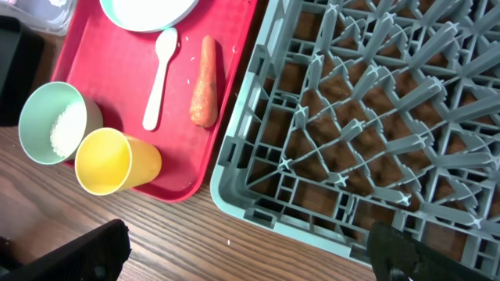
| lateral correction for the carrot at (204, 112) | Left. |
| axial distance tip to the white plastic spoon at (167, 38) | 33.1cm. |
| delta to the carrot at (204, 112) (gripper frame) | Left 5.6cm, down 3.0cm and forward 23.5cm. |
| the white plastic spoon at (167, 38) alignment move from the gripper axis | Left 12.1cm and up 5.2cm. |
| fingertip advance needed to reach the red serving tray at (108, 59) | 34.6cm. |
